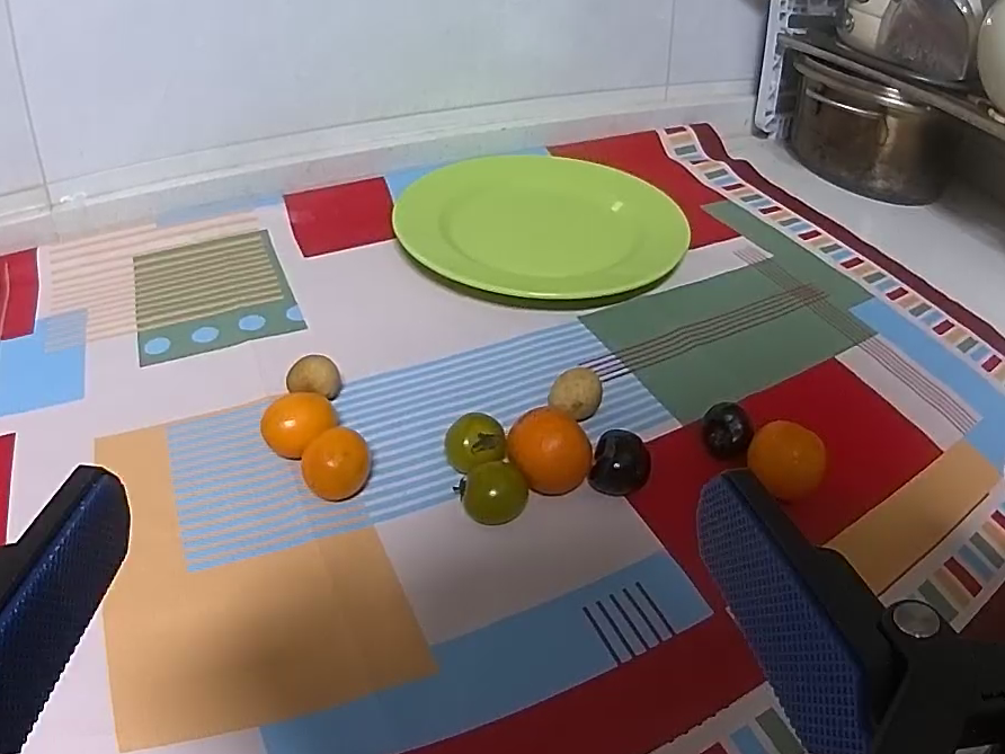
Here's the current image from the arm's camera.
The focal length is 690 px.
Prompt: After a left-right mirror of this image, would the steel pot seen at (862, 139) sit in the right or left half?
Response: Left.

Prompt: Suppose a gap were cut just big enough for the steel pot seen at (862, 139) to drop through. Could the small orange seen at (549, 444) be dropped through it?
Response: Yes.

Prompt: Which side edge, left or right, would the steel pot seen at (862, 139) leave the frame through if it took the longest horizontal path out?
Response: Left.

